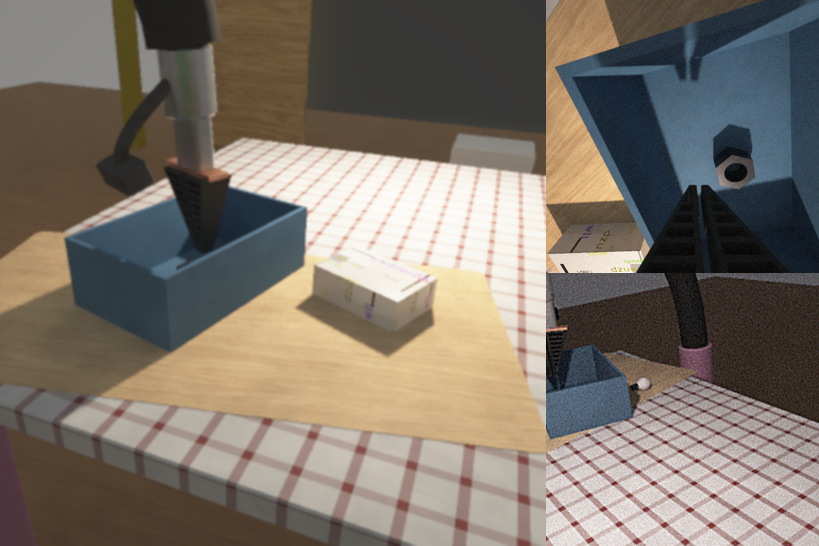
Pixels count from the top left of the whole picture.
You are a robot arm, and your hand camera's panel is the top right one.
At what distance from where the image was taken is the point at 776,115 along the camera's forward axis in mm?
155

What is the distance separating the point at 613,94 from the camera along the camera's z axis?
0.344ft

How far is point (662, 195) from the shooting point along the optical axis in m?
0.15

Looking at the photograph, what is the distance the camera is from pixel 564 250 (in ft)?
0.65

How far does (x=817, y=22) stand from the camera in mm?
99

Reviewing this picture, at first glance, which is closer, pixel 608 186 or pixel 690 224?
pixel 690 224

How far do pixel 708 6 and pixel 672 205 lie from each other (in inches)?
7.65

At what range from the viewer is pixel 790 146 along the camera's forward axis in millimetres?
166

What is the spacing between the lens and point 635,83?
0.15 m

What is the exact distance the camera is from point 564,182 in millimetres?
206

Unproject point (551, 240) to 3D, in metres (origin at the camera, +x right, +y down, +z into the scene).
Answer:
(-0.208, 0.166, 0.250)

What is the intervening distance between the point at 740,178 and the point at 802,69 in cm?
11.7

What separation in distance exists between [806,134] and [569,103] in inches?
9.38

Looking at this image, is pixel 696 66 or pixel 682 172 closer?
pixel 696 66

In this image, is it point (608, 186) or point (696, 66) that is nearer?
point (696, 66)

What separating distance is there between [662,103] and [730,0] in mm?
105

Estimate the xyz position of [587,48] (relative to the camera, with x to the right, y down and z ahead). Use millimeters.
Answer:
(-88, -82, 146)
